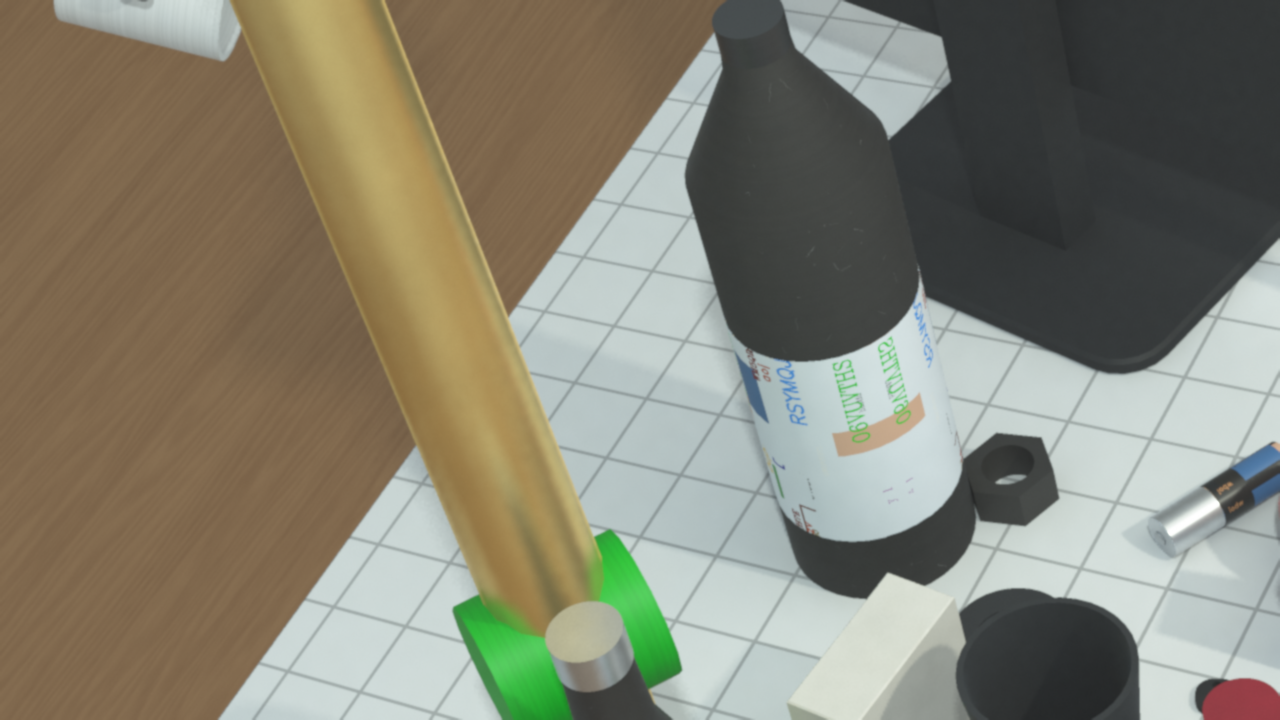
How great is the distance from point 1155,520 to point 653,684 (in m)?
0.285

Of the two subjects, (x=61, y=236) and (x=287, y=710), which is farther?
(x=61, y=236)

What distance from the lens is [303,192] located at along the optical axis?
10.530ft

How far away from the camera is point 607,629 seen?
48.64 inches

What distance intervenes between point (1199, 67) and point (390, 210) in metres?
0.487

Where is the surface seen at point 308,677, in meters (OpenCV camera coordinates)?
(-0.158, 0.151, 1.576)

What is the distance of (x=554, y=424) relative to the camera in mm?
1663

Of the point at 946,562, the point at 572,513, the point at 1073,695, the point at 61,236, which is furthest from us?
the point at 61,236

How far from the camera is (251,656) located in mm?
2776

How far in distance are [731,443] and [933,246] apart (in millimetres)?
153

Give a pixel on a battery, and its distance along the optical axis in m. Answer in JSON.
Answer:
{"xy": [1217, 501], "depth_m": 1.498}

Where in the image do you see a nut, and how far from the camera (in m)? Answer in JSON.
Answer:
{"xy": [1018, 494], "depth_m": 1.527}

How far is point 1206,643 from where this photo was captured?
1.465 meters

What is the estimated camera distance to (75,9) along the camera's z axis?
154.5 cm

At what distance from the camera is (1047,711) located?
140.7 cm

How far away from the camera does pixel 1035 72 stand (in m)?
1.578

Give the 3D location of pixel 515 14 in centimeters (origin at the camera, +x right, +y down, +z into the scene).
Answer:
(-12.5, -34.8, 333.7)

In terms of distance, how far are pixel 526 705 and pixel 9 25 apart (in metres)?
2.360

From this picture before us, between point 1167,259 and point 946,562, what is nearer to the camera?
point 946,562
